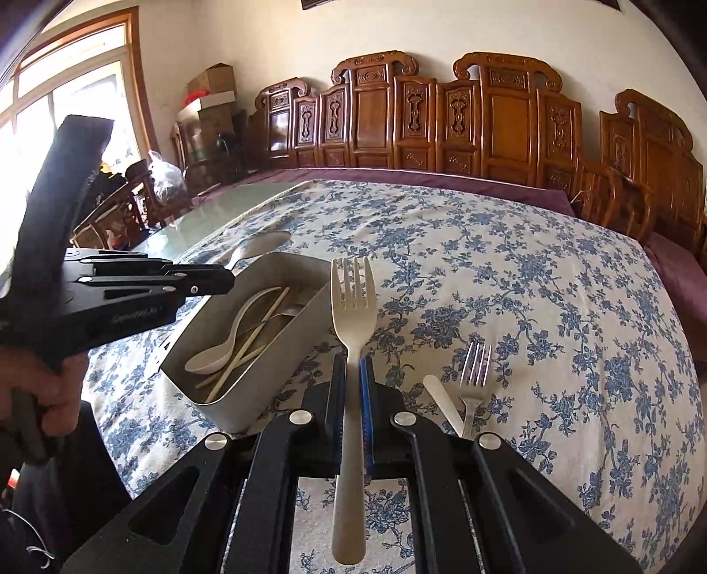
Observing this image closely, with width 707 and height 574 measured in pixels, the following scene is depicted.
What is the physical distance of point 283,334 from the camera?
0.232m

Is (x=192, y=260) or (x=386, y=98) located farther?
(x=386, y=98)

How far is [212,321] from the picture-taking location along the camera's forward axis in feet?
0.962

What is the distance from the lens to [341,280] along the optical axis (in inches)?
7.14

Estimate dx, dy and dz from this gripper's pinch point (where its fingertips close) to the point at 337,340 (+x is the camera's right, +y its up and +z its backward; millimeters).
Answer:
(-16, -9, -161)

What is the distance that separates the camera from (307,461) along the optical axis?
67 millimetres

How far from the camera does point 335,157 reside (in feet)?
4.715

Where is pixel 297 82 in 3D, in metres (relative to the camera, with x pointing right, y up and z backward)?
(-0.348, 1.378, -1.308)

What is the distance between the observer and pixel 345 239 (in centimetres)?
45.8

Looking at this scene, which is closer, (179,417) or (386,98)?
(179,417)

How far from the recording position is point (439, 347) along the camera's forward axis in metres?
0.263

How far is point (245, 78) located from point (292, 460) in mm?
2395

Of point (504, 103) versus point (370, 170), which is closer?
point (504, 103)

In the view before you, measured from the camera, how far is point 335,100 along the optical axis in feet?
4.174

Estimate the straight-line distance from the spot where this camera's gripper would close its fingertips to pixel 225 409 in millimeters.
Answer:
129

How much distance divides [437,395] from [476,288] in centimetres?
17.0

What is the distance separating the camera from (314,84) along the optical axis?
4.276 ft

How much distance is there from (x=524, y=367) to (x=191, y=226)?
2.776ft

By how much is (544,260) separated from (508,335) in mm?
192

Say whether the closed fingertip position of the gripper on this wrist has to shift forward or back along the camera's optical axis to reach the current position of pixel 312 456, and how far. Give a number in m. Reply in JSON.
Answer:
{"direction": "back", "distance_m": 0.061}

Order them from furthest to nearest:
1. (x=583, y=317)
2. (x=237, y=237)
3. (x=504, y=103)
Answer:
1. (x=504, y=103)
2. (x=237, y=237)
3. (x=583, y=317)

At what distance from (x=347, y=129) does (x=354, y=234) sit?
1.189 m

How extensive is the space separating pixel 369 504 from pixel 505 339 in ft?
0.687

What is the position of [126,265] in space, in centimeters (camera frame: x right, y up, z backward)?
(-15.6, 2.3, -13.9)

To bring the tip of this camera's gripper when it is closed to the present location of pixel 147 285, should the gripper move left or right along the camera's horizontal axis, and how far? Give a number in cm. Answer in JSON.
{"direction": "left", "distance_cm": 10.7}

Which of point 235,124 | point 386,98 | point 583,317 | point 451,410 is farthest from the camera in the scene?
point 235,124

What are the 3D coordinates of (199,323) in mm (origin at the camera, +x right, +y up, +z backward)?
(-174, -29, -276)
